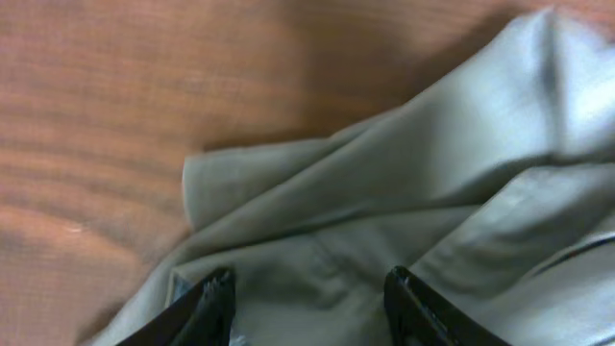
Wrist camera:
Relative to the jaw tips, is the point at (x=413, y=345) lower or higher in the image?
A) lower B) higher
A) lower
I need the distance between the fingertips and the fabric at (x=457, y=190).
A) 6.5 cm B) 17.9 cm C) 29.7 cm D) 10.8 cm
A) 6.5 cm
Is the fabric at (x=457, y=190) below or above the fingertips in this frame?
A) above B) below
A) above
